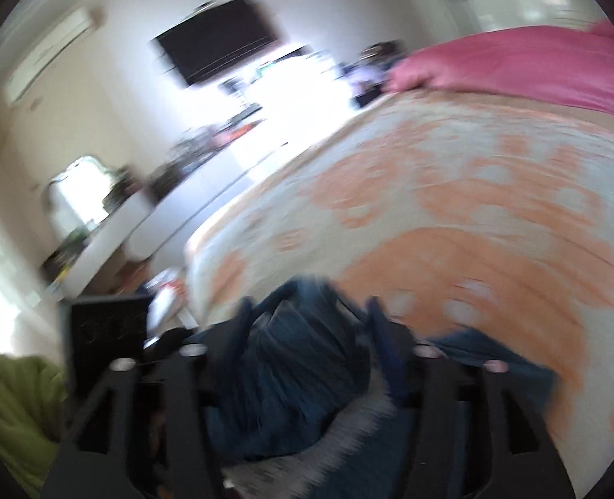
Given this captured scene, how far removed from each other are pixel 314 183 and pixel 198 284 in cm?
33.4

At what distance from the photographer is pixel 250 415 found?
0.172 metres

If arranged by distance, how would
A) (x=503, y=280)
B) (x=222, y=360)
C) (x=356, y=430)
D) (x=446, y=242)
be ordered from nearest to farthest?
(x=222, y=360)
(x=356, y=430)
(x=503, y=280)
(x=446, y=242)

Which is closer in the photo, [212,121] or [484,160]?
[484,160]

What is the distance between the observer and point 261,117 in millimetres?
1388

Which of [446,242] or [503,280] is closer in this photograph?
[503,280]

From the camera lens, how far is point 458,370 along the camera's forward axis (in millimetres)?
67

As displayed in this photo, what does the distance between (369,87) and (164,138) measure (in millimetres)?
1440

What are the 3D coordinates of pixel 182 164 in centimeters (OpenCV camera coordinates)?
(-82.4, -55.3, 143.4)

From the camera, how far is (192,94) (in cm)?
131.5

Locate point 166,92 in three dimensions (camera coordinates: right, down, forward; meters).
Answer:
(-0.947, -1.044, 1.229)

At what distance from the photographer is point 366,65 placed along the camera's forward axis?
1526mm

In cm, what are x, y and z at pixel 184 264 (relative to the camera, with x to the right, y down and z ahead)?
(-71.6, 9.2, 133.5)

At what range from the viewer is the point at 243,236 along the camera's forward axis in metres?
0.532

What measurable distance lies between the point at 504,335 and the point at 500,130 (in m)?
0.403

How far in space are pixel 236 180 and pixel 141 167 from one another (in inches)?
28.02

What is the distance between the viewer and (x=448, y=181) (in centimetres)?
32.1

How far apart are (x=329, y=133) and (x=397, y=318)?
2.382 feet

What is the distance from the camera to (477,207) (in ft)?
0.855

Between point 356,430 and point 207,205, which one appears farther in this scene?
point 207,205

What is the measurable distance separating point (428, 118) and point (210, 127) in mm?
1433

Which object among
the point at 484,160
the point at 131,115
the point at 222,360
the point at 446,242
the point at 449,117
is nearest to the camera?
the point at 222,360

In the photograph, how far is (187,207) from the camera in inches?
51.21
